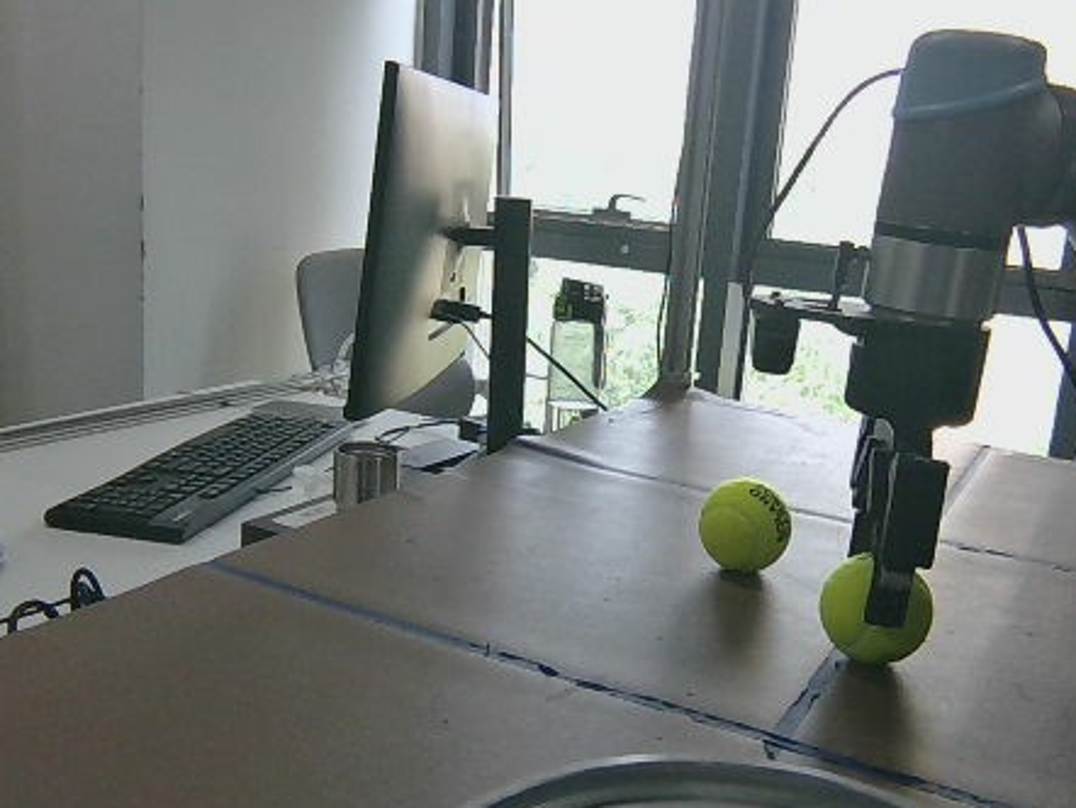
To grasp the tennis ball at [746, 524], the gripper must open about 6.4 centimeters.
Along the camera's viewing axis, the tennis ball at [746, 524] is 79.9 centimeters out.
